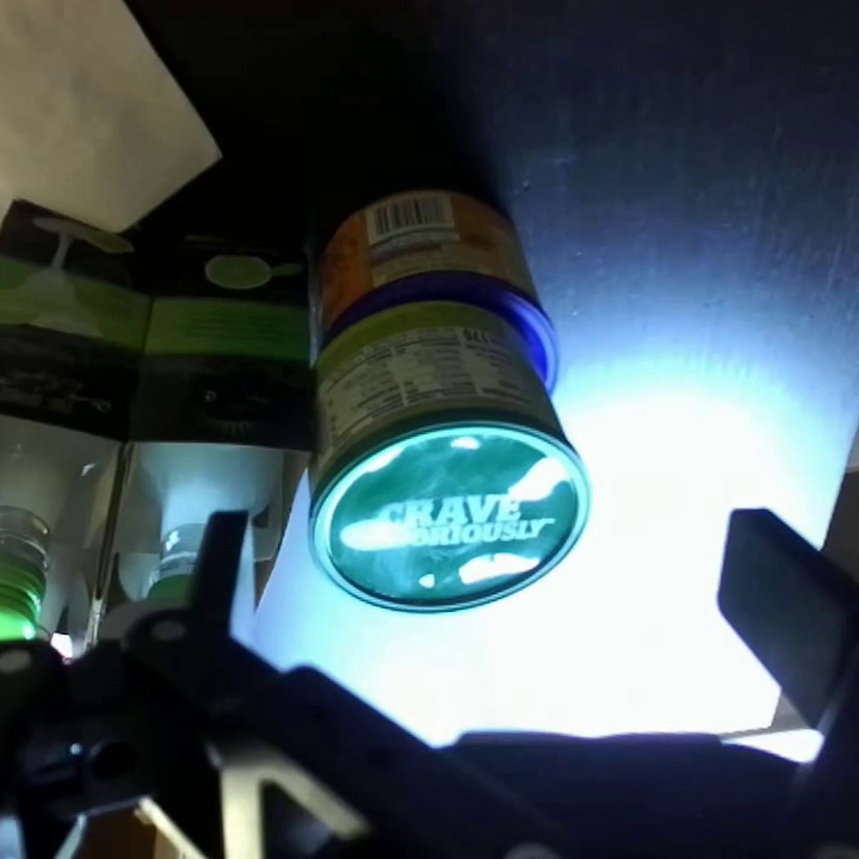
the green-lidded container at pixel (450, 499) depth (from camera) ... 24.7 cm
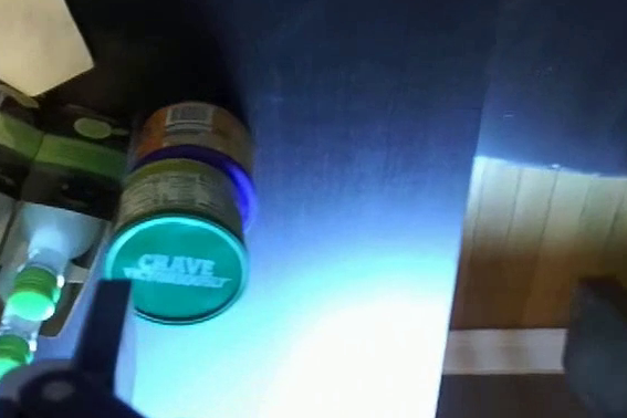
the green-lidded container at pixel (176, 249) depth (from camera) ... 45.8 cm
